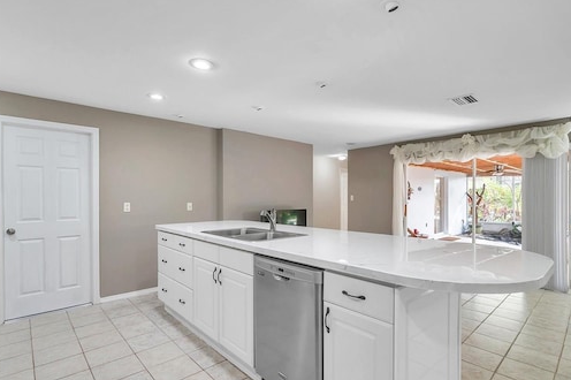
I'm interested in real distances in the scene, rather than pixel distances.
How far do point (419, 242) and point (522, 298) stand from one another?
275cm

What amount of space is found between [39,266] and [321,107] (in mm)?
3574

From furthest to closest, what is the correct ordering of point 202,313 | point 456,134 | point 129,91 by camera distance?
1. point 456,134
2. point 129,91
3. point 202,313

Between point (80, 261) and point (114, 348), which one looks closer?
point (114, 348)

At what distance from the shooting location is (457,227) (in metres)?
9.84

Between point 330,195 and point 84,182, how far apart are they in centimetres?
623

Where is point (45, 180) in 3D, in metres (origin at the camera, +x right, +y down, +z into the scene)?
(-2.60, -0.10, 3.41)

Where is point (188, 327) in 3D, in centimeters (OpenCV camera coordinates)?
(-92, 131, 291)

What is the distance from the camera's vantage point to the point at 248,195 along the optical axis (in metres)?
5.09

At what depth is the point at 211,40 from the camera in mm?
2120

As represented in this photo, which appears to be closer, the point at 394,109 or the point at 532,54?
the point at 532,54

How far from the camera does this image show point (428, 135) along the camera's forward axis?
5105 mm

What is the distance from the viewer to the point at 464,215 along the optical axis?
10.0 m

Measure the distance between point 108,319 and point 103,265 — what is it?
2.56ft

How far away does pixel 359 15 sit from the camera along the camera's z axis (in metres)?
1.78

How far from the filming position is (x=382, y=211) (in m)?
6.08

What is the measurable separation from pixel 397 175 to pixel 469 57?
11.9 ft

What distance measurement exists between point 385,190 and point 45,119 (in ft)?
17.6

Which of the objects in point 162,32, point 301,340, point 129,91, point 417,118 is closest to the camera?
point 301,340

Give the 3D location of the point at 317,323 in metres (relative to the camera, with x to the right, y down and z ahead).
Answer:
(0.17, 0.70, 1.59)

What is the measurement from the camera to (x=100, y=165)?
3.73 m

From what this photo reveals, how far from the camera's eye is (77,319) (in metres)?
3.19

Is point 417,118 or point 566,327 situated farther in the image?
point 417,118
